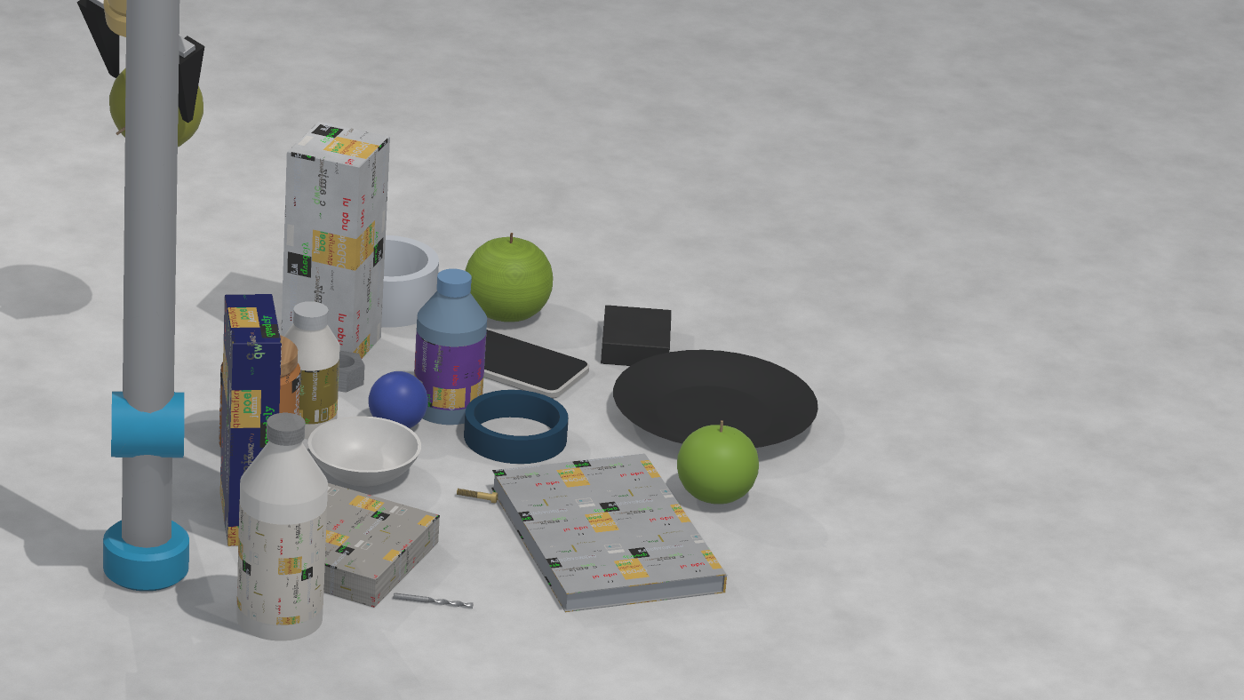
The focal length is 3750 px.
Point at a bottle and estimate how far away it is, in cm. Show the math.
Location: (282, 536)
Opposite edges: (278, 640), (286, 413)
Size in the image = sqrt((286 - 278)**2 + (640 - 413)**2) = 227 px
Actual size ~ 18.9 cm
Depth = focal length * actual size / size in the image = 3750 * 18.9 / 227 = 312.2 cm
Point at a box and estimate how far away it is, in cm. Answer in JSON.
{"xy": [246, 393], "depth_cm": 306.1}
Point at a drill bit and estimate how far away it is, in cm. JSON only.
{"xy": [430, 600], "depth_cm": 307.0}
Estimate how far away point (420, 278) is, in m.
3.48
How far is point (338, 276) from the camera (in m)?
3.37
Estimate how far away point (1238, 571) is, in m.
3.21
